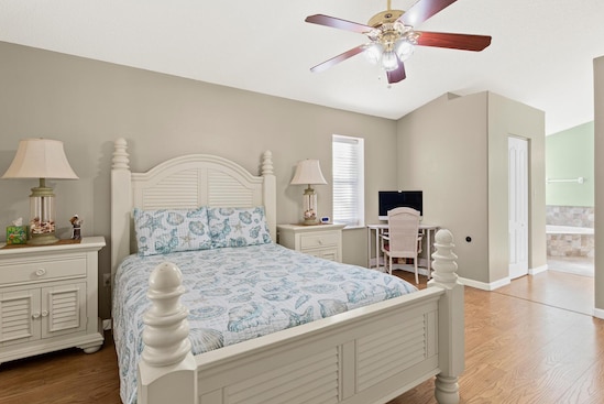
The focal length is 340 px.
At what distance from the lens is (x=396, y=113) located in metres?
4.93

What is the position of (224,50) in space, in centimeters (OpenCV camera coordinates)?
(-68, -134, 297)

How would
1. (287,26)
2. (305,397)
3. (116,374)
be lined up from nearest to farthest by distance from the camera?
1. (305,397)
2. (116,374)
3. (287,26)

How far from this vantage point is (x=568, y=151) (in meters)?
6.57

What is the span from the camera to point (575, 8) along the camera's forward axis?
266cm

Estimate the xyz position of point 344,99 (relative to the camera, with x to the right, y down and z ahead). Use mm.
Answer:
(548, -1299, 4244)

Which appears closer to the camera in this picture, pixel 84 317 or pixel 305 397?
pixel 305 397

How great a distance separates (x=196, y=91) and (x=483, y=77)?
10.6 feet

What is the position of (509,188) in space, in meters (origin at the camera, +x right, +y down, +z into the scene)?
(2.77, -0.18, 4.42)

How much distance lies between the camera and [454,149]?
4.35 m

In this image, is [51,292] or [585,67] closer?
[51,292]

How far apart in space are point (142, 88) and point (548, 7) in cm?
351

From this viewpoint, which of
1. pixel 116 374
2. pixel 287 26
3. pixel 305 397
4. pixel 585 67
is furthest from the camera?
pixel 585 67

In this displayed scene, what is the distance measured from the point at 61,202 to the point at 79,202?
13 centimetres

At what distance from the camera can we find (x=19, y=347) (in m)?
2.28

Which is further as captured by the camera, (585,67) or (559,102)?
(559,102)

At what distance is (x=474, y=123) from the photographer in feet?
13.5

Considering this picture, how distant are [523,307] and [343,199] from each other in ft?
7.80

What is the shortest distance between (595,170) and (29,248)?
4.74 meters

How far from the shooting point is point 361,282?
1820mm

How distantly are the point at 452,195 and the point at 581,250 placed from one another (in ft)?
11.6

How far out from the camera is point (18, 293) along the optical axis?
2276mm

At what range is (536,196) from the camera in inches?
186
